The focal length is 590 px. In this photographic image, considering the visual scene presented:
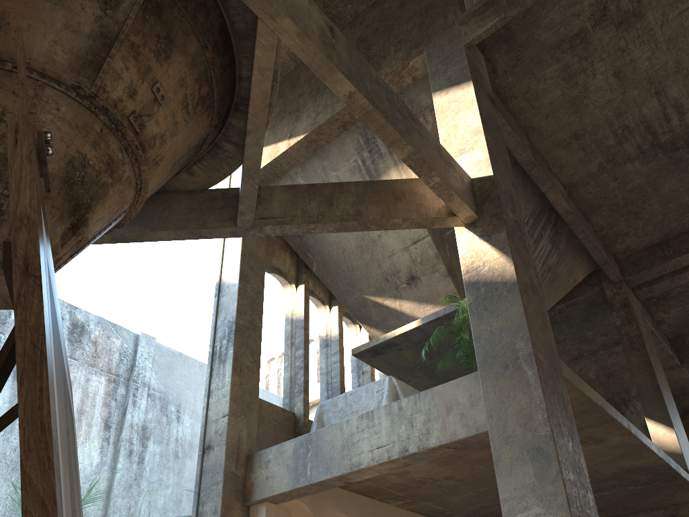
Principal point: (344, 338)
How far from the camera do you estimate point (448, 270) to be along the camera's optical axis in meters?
9.86

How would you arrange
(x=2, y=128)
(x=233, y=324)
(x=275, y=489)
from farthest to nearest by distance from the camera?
(x=233, y=324)
(x=275, y=489)
(x=2, y=128)

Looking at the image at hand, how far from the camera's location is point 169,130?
523 cm

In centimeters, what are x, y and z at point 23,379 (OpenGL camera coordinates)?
(-27, -3, -50)

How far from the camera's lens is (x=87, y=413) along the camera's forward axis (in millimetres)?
46448

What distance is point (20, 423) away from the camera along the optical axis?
1.59 feet

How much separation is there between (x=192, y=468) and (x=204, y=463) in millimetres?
45369

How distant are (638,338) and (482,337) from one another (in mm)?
7952

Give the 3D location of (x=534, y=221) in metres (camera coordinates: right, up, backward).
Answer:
(3.78, 2.33, -11.77)

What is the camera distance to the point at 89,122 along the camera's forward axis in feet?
14.7

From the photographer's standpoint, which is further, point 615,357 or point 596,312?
point 615,357

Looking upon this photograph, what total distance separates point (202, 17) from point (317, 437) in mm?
4948

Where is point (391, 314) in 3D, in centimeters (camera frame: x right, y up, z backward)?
(84, 42, -1052)

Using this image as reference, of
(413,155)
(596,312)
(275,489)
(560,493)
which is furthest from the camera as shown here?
(596,312)

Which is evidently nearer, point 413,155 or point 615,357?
point 413,155

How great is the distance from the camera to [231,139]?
6.59 metres

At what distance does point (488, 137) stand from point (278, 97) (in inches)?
220

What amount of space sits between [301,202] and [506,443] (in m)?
3.62

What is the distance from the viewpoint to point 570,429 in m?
5.74

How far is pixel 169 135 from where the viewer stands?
5.26m

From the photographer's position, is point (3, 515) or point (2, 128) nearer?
point (2, 128)

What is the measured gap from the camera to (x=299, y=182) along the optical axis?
10909 millimetres

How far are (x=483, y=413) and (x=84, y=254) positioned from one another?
21.7 metres
